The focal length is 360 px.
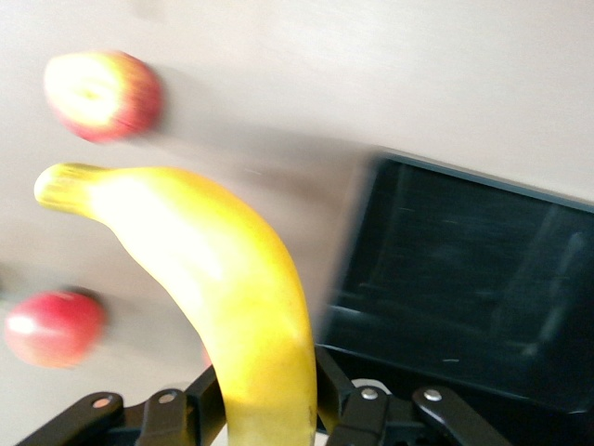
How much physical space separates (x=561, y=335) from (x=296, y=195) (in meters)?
0.30

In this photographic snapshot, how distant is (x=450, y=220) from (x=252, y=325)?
0.27 meters

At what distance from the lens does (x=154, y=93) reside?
12.25 inches

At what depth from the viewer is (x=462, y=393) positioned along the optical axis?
1.262ft

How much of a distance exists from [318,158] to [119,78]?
171mm

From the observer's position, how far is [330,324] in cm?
38.6

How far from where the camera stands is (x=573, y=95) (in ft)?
0.92

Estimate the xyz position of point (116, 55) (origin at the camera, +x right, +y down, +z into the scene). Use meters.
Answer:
(-0.145, -0.136, 0.282)

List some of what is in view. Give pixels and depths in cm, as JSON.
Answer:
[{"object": "box", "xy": [463, 269], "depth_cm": 34.4}, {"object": "yellow banana", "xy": [213, 279], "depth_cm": 10.6}, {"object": "apple", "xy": [102, 97], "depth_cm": 27.2}, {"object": "plain red round fruit", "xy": [55, 328], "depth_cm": 36.0}]

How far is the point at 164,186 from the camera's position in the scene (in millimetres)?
113

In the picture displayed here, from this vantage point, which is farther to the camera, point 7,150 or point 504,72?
point 7,150

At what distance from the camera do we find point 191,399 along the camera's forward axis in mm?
121

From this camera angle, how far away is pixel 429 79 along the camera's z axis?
290mm

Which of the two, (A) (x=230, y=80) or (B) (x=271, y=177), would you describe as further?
(B) (x=271, y=177)

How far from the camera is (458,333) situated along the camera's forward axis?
14.57 inches

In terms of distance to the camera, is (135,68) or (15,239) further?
(15,239)

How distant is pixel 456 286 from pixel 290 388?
0.28 m

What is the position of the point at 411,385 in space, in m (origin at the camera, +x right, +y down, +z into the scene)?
(0.118, 0.167, 0.378)
